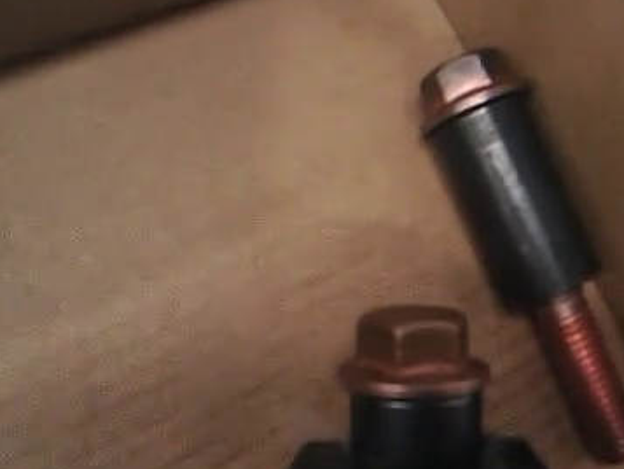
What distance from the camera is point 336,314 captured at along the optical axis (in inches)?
5.72

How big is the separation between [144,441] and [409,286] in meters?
0.051

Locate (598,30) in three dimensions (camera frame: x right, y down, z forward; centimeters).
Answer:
(4.2, -3.0, 12.4)

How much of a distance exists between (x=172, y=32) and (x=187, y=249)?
0.037 metres

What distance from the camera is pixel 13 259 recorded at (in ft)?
0.440

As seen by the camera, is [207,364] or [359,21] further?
[359,21]

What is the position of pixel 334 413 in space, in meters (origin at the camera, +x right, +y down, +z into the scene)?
(0.004, 0.030, 0.141)

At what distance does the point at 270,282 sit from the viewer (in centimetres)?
14.4

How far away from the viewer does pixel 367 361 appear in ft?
0.375

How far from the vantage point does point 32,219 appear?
137 mm

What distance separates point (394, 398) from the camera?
0.106m

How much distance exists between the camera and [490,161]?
135 millimetres

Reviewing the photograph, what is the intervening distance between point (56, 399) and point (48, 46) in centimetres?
5.4

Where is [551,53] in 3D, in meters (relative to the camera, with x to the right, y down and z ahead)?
(0.038, -0.029, 0.135)

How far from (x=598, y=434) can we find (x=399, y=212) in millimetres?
52

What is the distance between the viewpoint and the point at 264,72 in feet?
0.500

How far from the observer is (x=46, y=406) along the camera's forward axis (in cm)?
13.1

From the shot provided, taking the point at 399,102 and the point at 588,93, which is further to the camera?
the point at 399,102

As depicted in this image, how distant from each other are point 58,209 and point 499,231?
7.0 cm

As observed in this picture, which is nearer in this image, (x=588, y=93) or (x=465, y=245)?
(x=588, y=93)

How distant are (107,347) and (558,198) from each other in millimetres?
76
